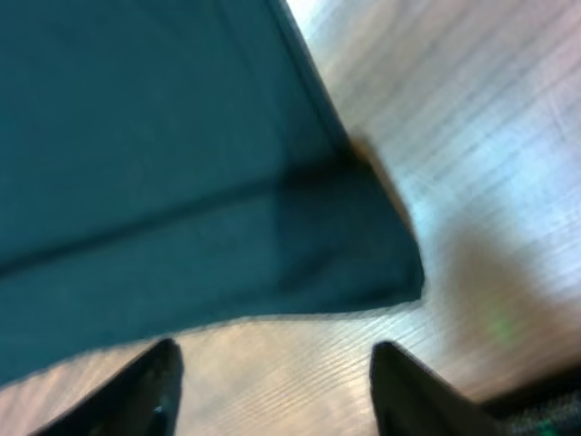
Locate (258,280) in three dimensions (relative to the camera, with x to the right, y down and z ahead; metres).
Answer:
(-0.017, 0.033, 0.207)

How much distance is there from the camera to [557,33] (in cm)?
13.9

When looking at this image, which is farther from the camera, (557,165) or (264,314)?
(264,314)

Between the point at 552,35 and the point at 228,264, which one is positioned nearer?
the point at 552,35

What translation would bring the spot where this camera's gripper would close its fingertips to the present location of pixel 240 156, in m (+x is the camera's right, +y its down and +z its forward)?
(-0.018, -0.061, 0.078)

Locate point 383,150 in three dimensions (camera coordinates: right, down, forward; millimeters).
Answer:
(39, -28, 167)

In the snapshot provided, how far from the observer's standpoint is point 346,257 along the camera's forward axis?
0.640ft

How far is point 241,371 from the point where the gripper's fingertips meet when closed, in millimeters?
166

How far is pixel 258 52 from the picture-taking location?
15.1cm

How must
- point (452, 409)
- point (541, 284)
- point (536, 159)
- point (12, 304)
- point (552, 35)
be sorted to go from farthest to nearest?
point (12, 304)
point (541, 284)
point (536, 159)
point (552, 35)
point (452, 409)

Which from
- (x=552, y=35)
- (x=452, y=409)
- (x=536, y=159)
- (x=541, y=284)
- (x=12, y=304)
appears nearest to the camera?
(x=452, y=409)

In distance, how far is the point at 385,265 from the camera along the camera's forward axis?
19.5 cm

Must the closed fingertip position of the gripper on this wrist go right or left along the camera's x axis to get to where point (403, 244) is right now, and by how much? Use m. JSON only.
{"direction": "right", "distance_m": 0.057}

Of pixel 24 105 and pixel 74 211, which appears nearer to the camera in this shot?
pixel 24 105

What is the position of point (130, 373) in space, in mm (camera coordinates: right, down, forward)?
(-30, 29, 73)

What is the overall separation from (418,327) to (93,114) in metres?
0.192

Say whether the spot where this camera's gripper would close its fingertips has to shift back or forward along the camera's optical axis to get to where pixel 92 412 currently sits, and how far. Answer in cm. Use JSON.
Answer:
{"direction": "back", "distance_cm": 3.6}

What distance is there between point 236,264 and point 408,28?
0.131 metres

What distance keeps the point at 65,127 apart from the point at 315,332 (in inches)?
6.49

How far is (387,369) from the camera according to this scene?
0.093m

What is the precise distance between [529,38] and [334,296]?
5.46 inches

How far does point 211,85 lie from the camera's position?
0.159 meters

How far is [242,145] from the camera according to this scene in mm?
171

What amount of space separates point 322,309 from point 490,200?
0.099m

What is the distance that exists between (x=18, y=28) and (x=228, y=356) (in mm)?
199

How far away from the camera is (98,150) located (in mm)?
179

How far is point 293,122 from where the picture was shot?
0.163m
